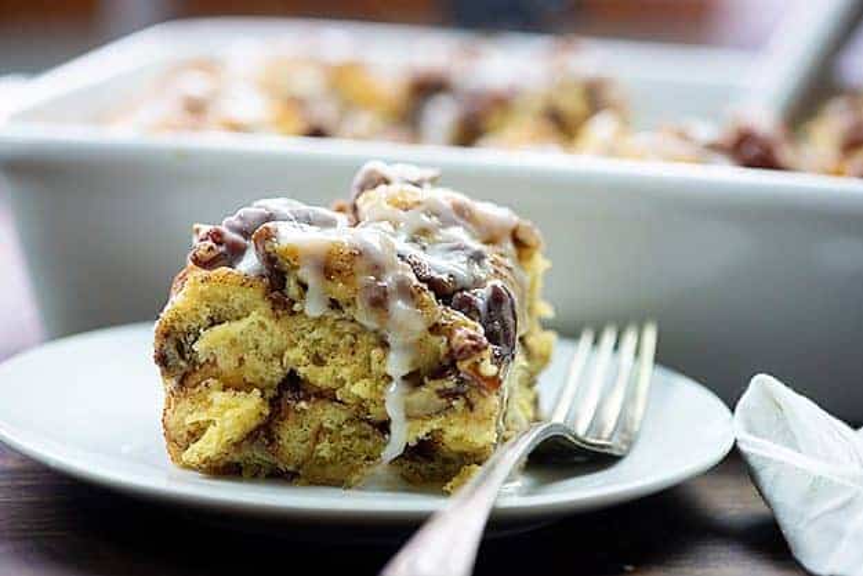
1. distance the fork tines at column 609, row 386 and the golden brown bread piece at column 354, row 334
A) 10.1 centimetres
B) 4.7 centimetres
A
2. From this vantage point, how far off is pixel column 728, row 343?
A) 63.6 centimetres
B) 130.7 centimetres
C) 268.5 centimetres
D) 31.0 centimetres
A
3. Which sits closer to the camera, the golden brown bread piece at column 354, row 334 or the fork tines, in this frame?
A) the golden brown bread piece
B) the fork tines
A
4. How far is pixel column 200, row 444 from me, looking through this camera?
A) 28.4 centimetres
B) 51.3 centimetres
B
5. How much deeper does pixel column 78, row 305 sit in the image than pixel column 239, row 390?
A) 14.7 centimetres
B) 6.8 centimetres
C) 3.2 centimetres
A
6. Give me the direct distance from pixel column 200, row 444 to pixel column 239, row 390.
1.6 centimetres
